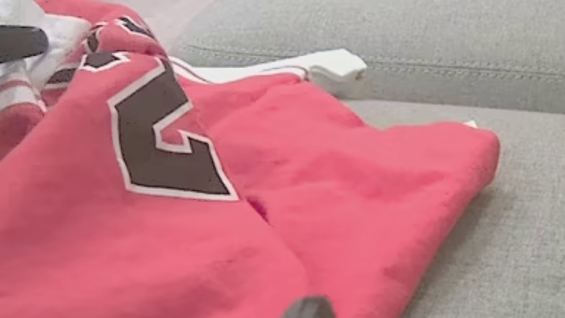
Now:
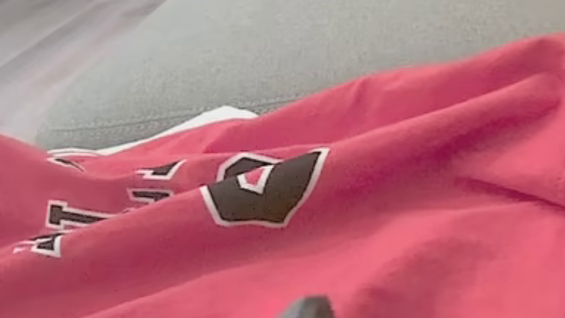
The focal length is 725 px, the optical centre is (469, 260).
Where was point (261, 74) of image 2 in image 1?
[406, 31]
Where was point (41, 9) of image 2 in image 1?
out of view
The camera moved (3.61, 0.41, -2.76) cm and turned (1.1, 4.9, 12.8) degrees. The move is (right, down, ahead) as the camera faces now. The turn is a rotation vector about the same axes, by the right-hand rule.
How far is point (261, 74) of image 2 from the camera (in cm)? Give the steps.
In image 1: (406, 31)
Lens distortion: small
Without the rotation = (406, 31) rotated by (-1.1, -4.9, -12.8) degrees = (296, 70)
Parallax in x = 296 - 261 = 35 px
Pixels from centre = 296 - 469 = -173 px
Depth = (focal length * move right - pixels from centre * move ahead) / parallax = (725 * 3.61 - (-173) * (-2.76)) / 35 = (2617.25 - 477.48) / 35 = 2139.77 / 35 = 61.1 cm
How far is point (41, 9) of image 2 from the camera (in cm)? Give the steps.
In image 1: out of view, so can't triangulate
Depth ≈ 268.1 cm
